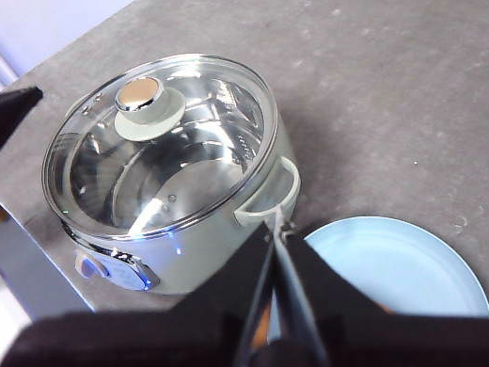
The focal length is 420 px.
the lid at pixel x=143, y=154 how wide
Approximately 0.233 m.
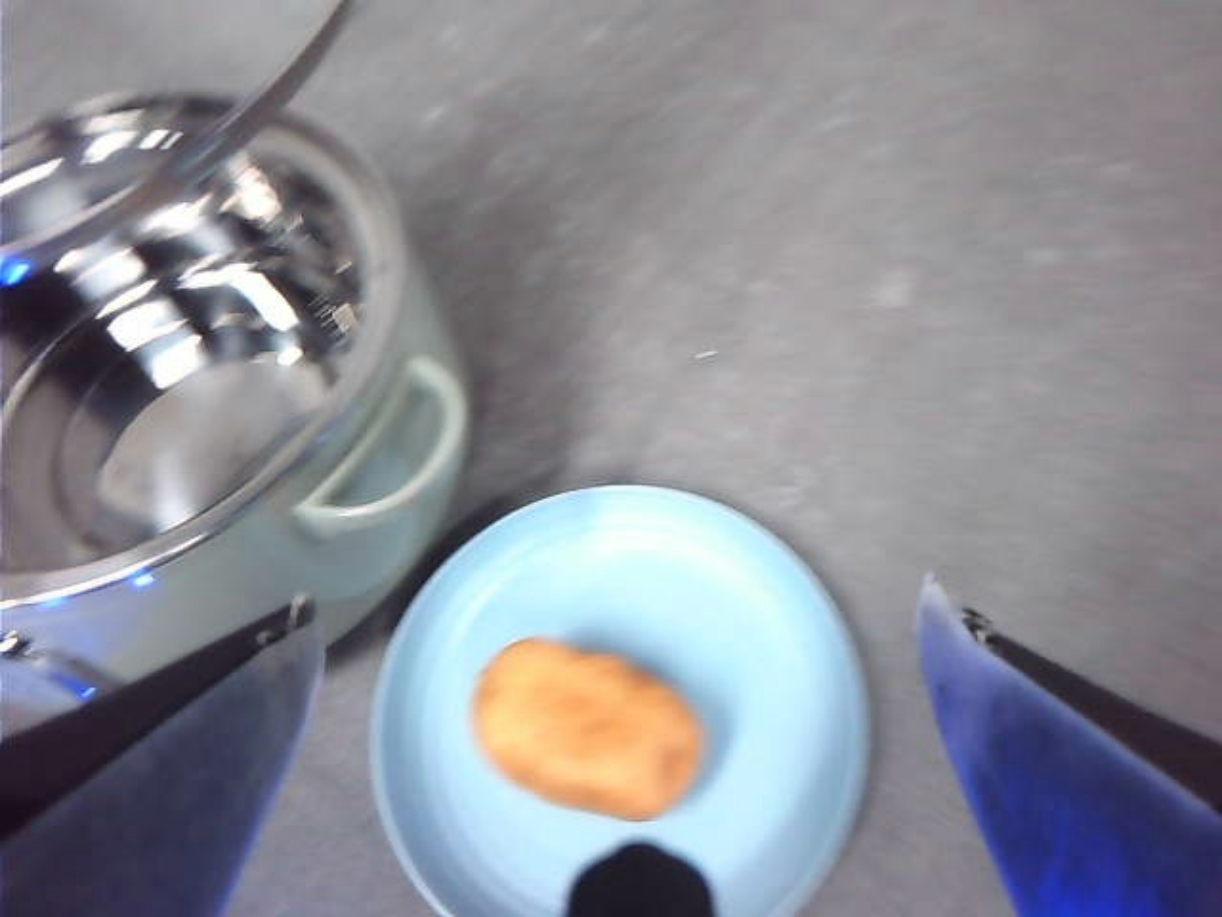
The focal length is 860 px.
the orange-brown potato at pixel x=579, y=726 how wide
Approximately 0.057 m.
